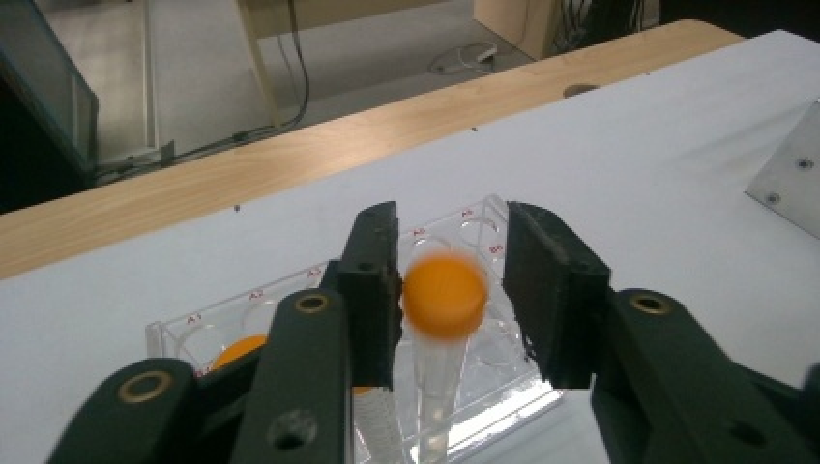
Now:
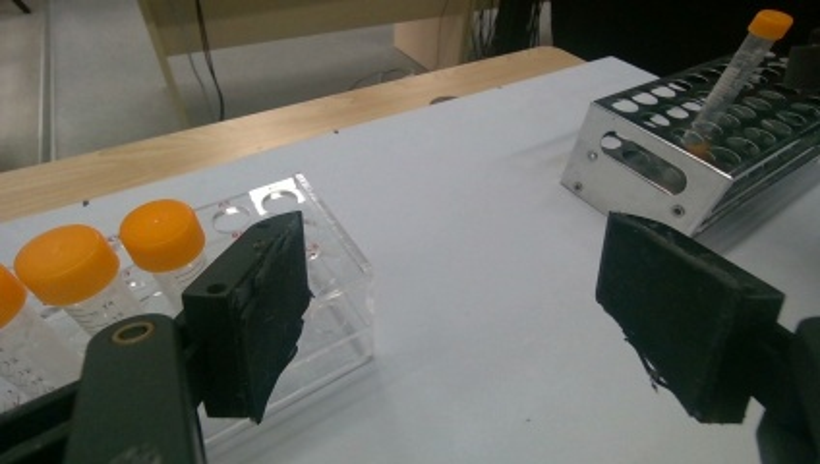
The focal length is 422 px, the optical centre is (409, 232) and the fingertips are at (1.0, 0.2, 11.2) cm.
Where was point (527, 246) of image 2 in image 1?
[718, 270]
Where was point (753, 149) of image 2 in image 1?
out of view
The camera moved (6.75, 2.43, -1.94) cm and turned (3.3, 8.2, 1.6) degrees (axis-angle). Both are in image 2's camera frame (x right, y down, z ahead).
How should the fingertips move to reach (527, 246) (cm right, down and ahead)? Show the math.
Same point in image 1: (718, 270)
Lens distortion: small
With the camera's turn undone = (718, 270) rotated by (-3.3, -8.2, -1.6) degrees = (636, 283)
Parallax in x = 636 - 527 = 109 px
Pixels from centre = 636 - 409 = 227 px
Depth = (focal length * move right - pixels from centre * move ahead) / parallax = (422 * 6.75 - 227 * (-1.94)) / 109 = (2848.5 - (-440.38)) / 109 = 3288.88 / 109 = 30.2 cm
Right of the camera = (x - centre x) * depth / focal length = (527 - 409) * 30.2 / 422 = 8.4 cm
Down from the camera = (y - centre y) * depth / focal length = (246 - 232) * 30.2 / 422 = 1.0 cm
From the fingertips = (right, down, depth) - fingertips = (8.4, 1.0, 30.2) - (1.0, 0.2, 11.2) = (7.4, 0.8, 19.0) cm
Between the fingers? no
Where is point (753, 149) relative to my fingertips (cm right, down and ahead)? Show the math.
Same point in image 1: out of view, so can't triangulate
Estimated depth: about 26.2 cm
Right of the camera: about 21.6 cm
Down from the camera: about -5.2 cm
From the fingertips = (right, down, depth) - fingertips = (21.6, -5.2, 26.2) - (1.0, 0.2, 11.2) = (20.6, -5.4, 15.0) cm
Between the fingers? no
